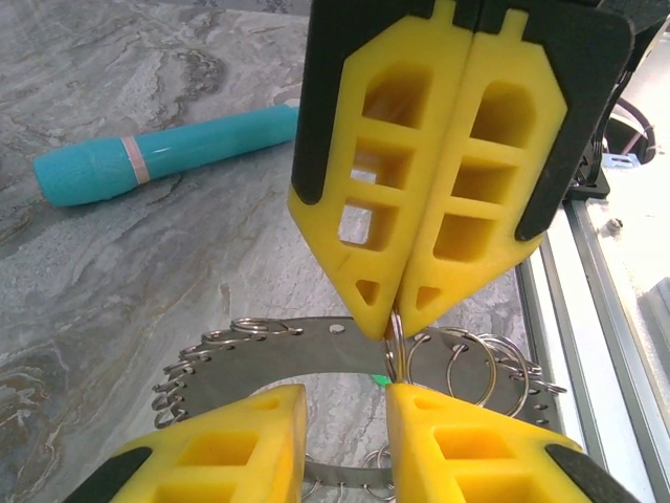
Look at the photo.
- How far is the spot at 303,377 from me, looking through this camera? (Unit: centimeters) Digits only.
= 23.8
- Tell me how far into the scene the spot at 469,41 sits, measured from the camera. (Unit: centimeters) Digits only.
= 6.6
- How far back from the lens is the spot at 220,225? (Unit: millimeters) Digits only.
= 311
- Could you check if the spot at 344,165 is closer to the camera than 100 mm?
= yep
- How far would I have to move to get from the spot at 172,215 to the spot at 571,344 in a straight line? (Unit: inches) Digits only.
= 11.7
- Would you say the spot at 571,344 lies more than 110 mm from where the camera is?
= yep
